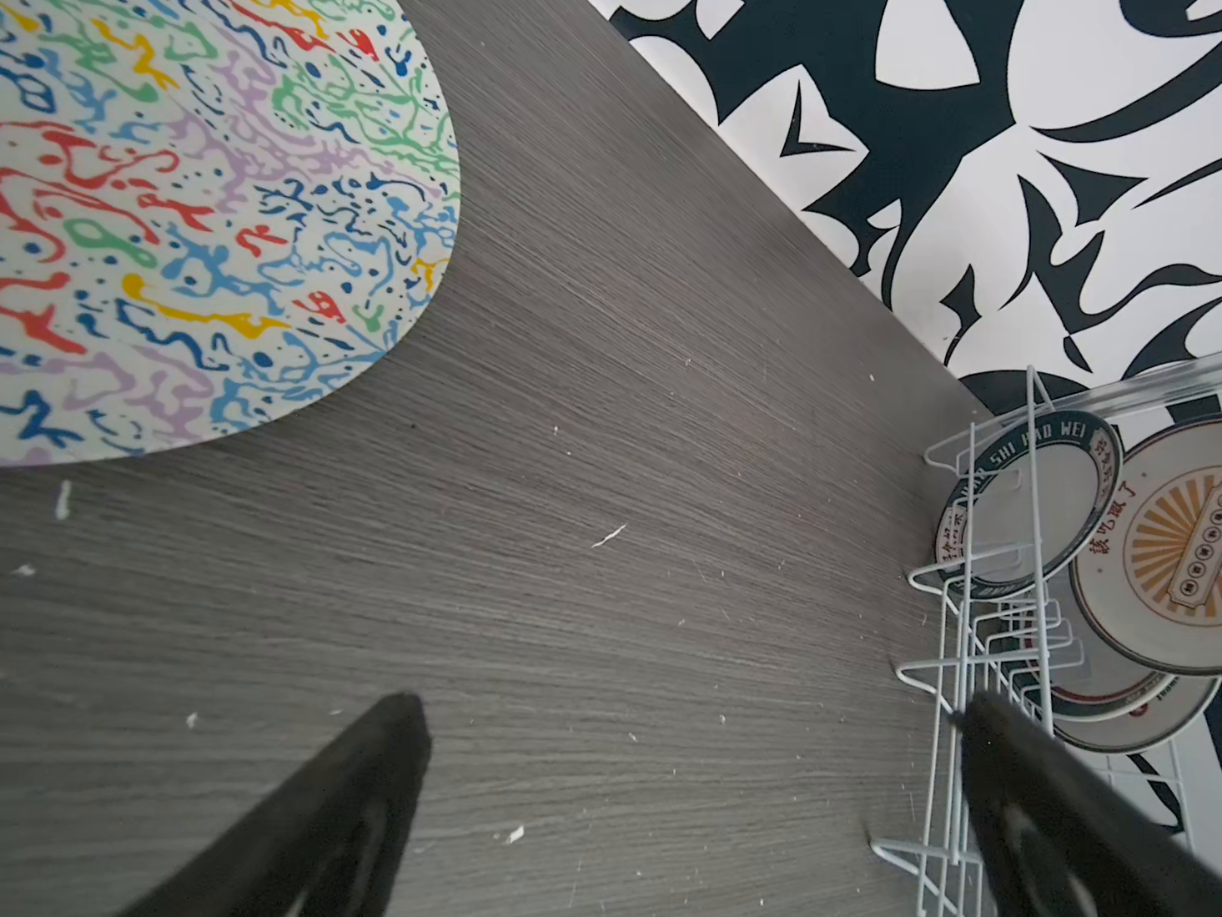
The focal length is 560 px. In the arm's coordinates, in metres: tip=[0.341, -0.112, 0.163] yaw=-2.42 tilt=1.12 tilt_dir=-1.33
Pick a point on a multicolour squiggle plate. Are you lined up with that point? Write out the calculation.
Multicolour squiggle plate: pixel (161, 178)
Spot straight below the gripper: (372, 720)
Error right in the picture ≈ -0.103 m
Error up in the picture ≈ 0.152 m
Picture right, in the arm's axes = (cos(yaw), sin(yaw)) = (cos(-2.42), sin(-2.42)) = (-0.751, -0.661)
Picture up, in the arm's axes = (-sin(yaw), cos(yaw)) = (0.661, -0.751)
Move = error right × picture right + error up × picture up = -0.103 × (-0.751, -0.661) + 0.152 × (0.661, -0.751) = (0.178, -0.046) m
New position = tip + move = (0.341, -0.112) + (0.178, -0.046) = (0.519, -0.158) m
Distance to move = √(0.178² + (-0.046)²) = 0.184 m
Lined up (within 0.02 m)? 0.184 ≥ 0.02, so no
